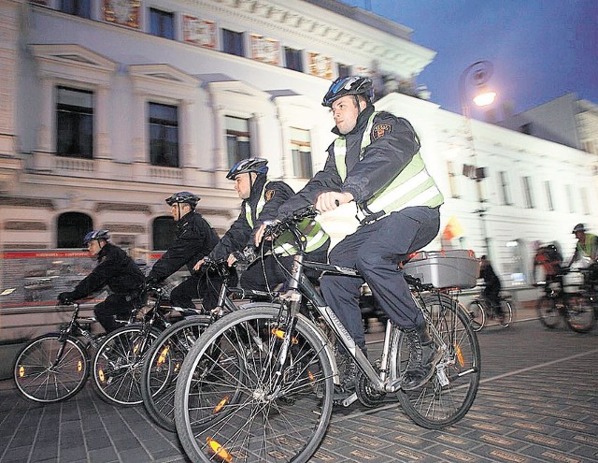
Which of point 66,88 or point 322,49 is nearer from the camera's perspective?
point 66,88

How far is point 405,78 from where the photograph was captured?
22.2 metres

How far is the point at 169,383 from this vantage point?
151 inches

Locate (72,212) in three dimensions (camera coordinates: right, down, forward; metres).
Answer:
(-6.62, -0.55, 12.55)

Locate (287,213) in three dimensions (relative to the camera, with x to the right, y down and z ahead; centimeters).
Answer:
(-7, -10, 247)

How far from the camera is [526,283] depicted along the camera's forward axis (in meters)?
24.3

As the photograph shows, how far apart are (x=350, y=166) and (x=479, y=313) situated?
30.6 feet

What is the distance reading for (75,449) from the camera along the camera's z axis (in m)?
3.21

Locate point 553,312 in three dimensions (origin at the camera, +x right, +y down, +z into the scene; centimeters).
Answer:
(539, 172, 910)

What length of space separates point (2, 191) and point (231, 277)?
1043cm

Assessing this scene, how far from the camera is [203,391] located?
7.53ft

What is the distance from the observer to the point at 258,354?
2.35 meters

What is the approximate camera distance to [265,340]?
93.9 inches

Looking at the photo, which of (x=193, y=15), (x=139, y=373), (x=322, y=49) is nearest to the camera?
(x=139, y=373)

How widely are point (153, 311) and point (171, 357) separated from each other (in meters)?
1.09

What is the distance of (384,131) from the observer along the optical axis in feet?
8.66

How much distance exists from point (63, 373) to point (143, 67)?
11.9m

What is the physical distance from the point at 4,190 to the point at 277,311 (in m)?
12.0

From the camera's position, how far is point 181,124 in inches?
598

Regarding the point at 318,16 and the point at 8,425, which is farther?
the point at 318,16

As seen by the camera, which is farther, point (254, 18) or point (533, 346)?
point (254, 18)

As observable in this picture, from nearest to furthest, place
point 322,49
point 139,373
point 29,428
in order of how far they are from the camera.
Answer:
1. point 29,428
2. point 139,373
3. point 322,49

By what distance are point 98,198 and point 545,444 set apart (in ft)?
42.7
